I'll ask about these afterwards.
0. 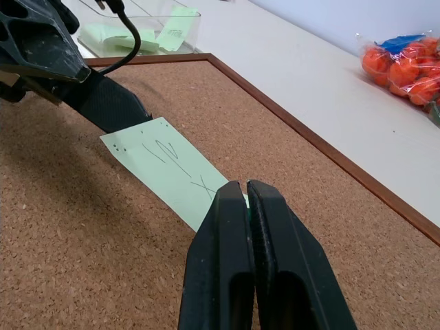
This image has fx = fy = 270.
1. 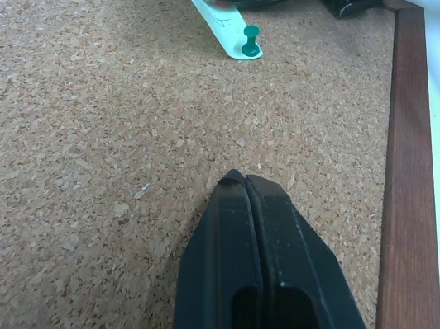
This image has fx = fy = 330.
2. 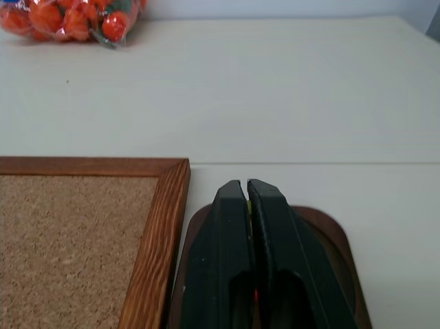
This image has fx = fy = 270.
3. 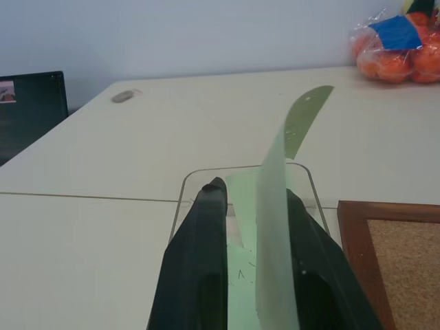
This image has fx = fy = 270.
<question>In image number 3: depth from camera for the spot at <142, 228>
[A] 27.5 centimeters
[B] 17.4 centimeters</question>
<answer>A</answer>
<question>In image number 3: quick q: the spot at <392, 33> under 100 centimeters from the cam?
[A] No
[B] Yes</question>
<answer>B</answer>
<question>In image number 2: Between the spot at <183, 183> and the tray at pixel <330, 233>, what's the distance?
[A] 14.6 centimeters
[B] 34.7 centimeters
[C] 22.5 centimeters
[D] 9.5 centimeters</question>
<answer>D</answer>
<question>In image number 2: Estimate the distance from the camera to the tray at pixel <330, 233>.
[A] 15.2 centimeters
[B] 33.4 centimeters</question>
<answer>A</answer>
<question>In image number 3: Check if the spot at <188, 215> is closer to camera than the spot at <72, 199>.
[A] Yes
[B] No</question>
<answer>A</answer>
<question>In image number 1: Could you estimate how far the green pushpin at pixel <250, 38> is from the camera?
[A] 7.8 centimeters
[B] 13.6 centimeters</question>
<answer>B</answer>
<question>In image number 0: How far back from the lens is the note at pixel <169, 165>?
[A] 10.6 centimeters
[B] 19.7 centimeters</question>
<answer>B</answer>
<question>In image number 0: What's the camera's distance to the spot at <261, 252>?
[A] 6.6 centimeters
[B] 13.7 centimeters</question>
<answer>A</answer>
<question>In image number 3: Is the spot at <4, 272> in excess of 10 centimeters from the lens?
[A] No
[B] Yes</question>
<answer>B</answer>
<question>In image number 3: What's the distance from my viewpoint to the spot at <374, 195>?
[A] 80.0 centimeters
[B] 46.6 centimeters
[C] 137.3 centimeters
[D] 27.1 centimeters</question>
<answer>D</answer>
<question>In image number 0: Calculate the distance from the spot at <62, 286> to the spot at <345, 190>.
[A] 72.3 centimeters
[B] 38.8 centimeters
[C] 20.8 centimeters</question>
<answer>C</answer>
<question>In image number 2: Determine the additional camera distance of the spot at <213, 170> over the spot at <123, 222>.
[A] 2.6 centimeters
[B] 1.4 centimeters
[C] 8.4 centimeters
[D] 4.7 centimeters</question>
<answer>D</answer>
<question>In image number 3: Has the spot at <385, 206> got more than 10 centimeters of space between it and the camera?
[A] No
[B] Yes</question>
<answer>B</answer>
